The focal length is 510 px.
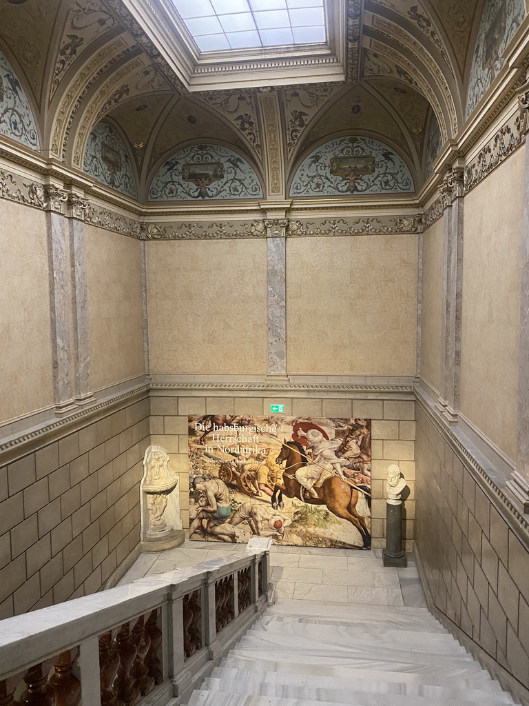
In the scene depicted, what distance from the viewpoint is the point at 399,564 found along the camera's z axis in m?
9.88

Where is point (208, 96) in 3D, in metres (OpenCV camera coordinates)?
(-0.99, -4.53, 9.08)

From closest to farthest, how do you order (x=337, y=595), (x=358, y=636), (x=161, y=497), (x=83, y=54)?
1. (x=358, y=636)
2. (x=83, y=54)
3. (x=337, y=595)
4. (x=161, y=497)

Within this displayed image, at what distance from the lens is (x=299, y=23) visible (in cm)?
747

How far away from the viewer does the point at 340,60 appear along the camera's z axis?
814 cm

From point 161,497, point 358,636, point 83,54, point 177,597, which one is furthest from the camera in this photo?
point 161,497

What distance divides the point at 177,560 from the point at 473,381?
7.05m

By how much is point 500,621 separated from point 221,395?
7170mm

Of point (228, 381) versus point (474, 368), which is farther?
point (228, 381)

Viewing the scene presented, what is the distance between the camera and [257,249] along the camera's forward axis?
10.7 m

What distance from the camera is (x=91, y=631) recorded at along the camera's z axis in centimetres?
260

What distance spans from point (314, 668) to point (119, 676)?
209cm

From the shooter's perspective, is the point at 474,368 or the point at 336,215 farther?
the point at 336,215

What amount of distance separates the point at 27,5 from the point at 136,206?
4.35 m

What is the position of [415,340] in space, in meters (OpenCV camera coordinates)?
(3.04, -0.24, 10.34)

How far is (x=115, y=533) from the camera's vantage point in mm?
9398

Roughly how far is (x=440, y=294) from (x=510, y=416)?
3741mm

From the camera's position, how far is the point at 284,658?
4.64 meters

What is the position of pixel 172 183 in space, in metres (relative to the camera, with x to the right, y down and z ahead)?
(-1.96, -3.60, 10.90)

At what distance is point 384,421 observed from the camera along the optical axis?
34.2 feet

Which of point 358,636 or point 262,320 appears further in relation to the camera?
point 262,320

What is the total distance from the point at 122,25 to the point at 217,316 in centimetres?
549

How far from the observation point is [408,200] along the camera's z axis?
10.1 metres
